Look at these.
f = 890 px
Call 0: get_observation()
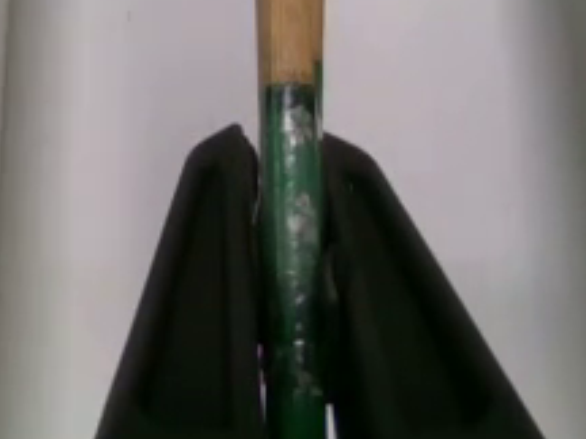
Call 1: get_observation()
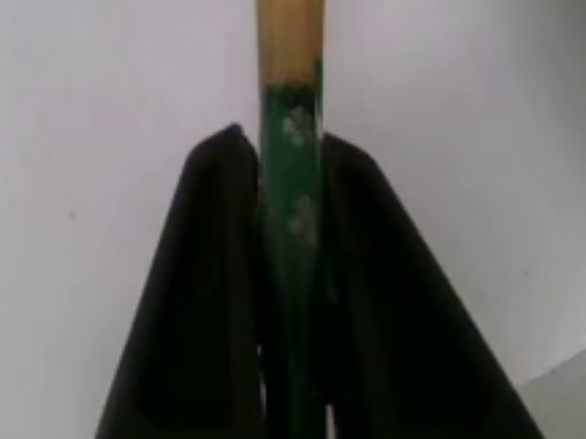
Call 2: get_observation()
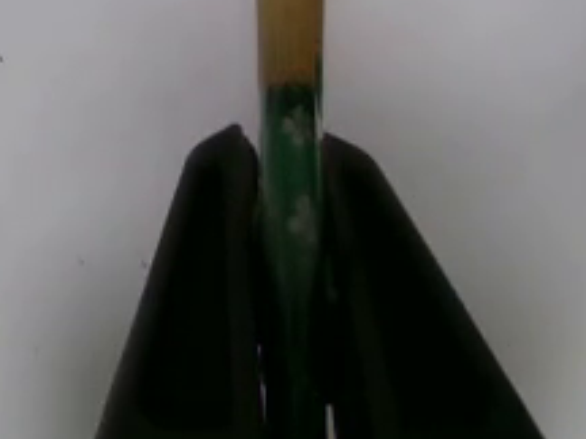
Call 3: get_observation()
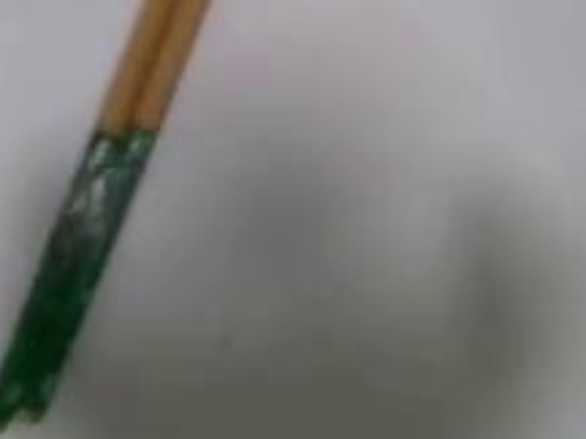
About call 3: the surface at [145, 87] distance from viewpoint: 8.5in
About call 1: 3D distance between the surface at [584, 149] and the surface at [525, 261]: 1.6in
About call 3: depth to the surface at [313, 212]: 9.1in
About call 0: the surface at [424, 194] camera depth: 16.3in
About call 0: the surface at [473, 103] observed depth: 17.0in
